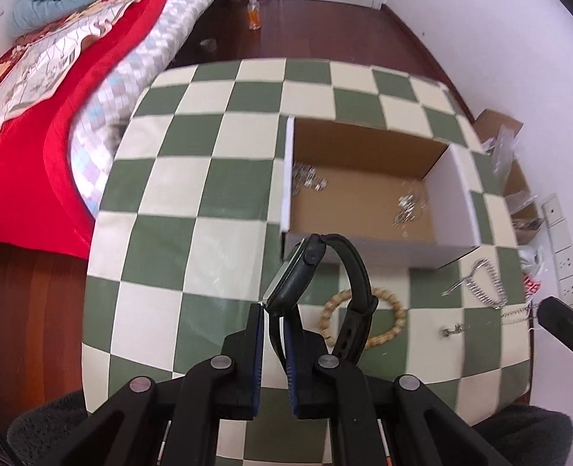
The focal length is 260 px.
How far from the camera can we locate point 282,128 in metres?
0.32

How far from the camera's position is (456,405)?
0.20 meters

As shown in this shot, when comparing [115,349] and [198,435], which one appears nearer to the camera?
[198,435]

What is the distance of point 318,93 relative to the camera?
0.35 meters

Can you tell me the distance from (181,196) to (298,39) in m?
1.38

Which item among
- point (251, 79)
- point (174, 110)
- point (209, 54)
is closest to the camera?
point (174, 110)

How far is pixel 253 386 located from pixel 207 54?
1464 millimetres

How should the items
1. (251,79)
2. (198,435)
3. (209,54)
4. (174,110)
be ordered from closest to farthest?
(198,435) → (174,110) → (251,79) → (209,54)

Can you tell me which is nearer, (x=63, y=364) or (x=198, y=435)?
(x=198, y=435)

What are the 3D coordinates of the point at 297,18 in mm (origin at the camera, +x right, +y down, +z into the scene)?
(99, -1421, 1309)

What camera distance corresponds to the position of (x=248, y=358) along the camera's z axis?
0.08m

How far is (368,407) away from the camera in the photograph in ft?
0.18

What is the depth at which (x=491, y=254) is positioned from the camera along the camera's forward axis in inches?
10.46

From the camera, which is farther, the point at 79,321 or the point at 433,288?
the point at 79,321

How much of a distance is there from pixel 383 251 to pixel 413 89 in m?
0.35

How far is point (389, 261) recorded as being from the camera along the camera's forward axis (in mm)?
237

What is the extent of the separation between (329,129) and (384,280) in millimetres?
158

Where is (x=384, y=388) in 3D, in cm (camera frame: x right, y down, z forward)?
(3.2, 4.9, 6.8)

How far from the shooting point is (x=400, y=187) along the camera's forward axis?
0.950ft

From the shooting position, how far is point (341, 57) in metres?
1.11

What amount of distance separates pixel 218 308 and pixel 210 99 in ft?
0.95

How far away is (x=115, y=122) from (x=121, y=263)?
0.839 ft

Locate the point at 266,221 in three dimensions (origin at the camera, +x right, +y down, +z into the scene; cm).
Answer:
(-2.0, -1.2, 26.7)
